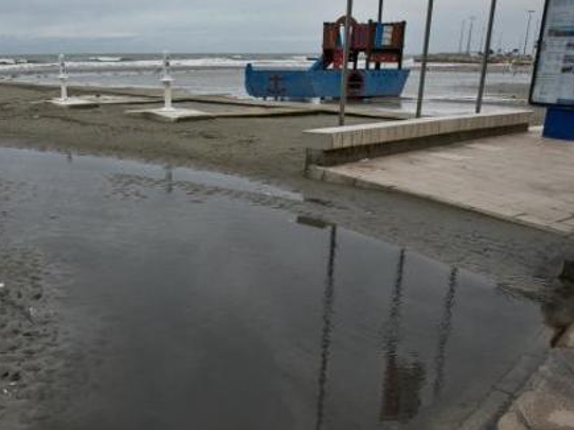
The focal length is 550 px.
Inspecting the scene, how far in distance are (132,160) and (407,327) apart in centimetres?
574

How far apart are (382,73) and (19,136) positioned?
56.8 feet

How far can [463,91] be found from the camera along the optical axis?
2936cm

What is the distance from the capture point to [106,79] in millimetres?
33447

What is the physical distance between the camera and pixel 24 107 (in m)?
14.0

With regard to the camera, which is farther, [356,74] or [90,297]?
[356,74]

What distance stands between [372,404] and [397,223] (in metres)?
3.06

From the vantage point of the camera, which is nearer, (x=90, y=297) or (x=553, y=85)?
(x=90, y=297)

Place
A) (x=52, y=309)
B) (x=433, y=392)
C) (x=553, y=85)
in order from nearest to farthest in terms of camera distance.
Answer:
(x=433, y=392), (x=52, y=309), (x=553, y=85)

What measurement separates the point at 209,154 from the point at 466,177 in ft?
12.3

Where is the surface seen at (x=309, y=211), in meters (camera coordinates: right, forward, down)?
(0.22, 5.91, -0.04)

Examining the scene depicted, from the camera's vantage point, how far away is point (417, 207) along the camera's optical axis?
20.2 ft

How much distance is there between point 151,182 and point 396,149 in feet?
12.8

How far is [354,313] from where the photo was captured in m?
3.67

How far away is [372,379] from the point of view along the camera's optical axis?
2.96m

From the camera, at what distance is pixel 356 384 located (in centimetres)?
290

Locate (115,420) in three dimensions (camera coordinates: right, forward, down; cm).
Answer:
(-79, 248, 93)

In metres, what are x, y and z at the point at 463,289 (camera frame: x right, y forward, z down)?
(1.24, 4.17, 0.53)

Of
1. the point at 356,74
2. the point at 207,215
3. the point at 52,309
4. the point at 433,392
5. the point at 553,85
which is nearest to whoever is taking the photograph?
the point at 433,392

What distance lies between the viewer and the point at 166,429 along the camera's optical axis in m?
2.45

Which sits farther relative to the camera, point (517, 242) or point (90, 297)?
point (517, 242)

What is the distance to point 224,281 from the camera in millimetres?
4020

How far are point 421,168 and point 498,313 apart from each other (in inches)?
168
